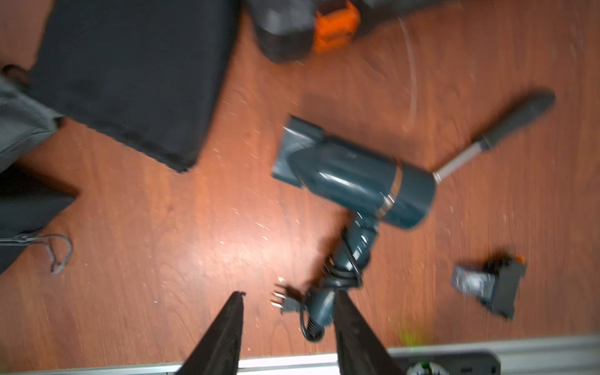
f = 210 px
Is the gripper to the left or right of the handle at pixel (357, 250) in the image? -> left
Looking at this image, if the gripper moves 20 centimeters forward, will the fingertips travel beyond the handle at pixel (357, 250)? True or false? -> True
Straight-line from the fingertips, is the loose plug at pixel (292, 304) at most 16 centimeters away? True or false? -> False
